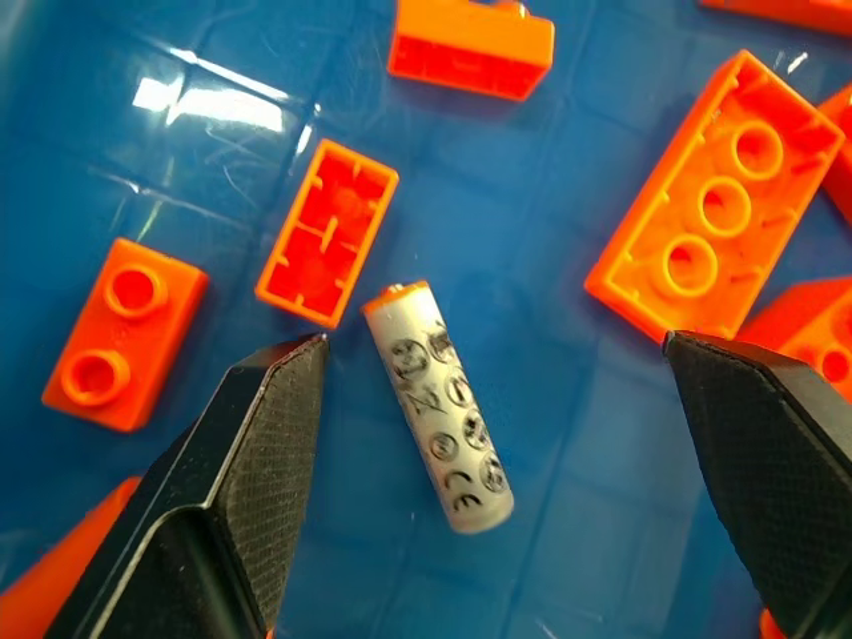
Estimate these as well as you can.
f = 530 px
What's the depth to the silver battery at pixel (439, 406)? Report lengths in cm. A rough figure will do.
10 centimeters.
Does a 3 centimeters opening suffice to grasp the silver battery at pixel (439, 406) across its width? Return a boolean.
True
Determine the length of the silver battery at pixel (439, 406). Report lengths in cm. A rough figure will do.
5 centimeters.
